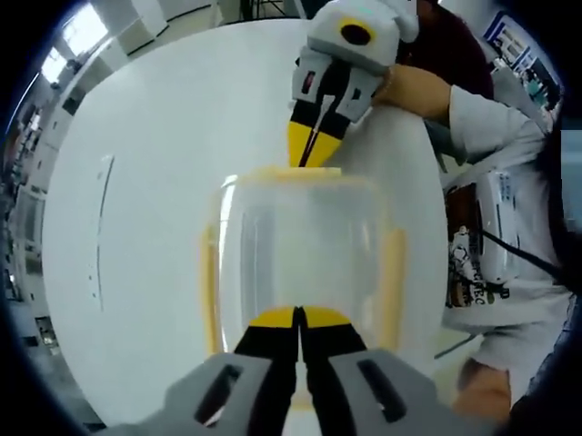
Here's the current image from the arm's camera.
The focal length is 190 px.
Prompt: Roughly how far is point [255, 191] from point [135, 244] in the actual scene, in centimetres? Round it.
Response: around 20cm

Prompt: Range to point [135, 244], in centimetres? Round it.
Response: around 20cm

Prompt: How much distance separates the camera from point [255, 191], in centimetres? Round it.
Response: around 22cm

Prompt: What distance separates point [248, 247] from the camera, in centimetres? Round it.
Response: around 21cm

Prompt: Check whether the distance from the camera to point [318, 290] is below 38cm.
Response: yes

